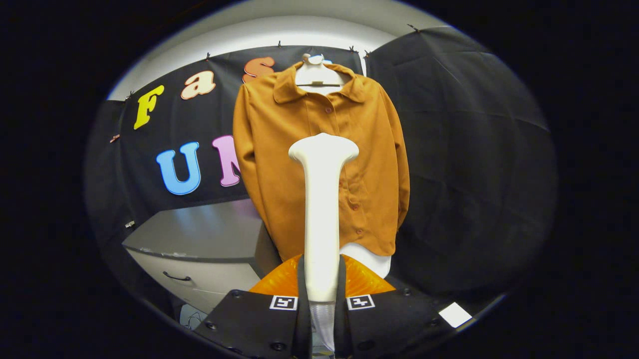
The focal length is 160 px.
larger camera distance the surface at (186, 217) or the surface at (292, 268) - the surface at (186, 217)
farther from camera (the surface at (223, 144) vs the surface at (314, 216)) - the surface at (223, 144)
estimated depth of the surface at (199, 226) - 13.0 in
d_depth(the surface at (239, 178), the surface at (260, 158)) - 19.0 in
